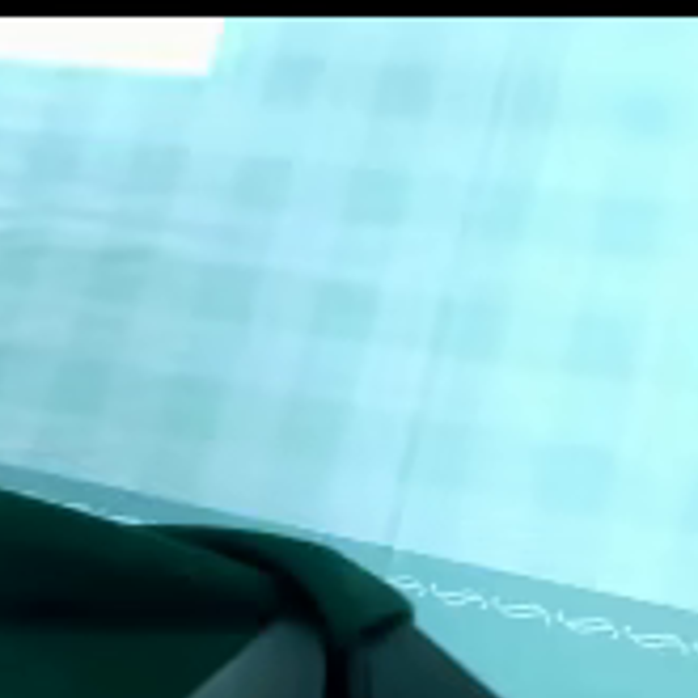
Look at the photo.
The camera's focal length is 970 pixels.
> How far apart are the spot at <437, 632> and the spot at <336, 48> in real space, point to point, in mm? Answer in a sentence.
The straight-line distance between the spot at <437, 632> and the spot at <336, 48> is 373 millimeters.
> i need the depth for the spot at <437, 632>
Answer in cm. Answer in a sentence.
The spot at <437, 632> appears at a camera distance of 52.3 centimeters.
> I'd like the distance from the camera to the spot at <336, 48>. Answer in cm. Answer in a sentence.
The camera is separated from the spot at <336, 48> by 64.2 centimeters.
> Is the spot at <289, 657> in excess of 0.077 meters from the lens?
Yes.
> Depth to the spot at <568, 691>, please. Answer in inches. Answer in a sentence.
In camera coordinates, the spot at <568, 691> has a depth of 19.5 inches.
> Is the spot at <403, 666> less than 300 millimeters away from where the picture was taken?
Yes.
